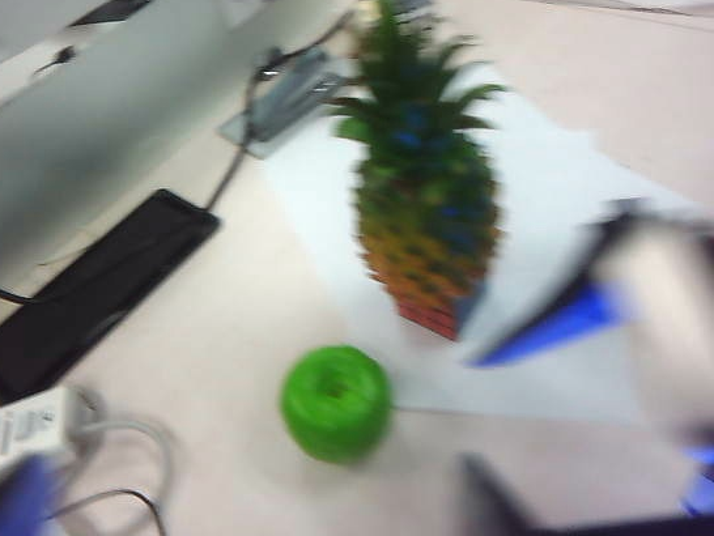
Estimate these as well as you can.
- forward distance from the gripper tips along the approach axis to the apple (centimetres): 22
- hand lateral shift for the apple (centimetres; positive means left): -3
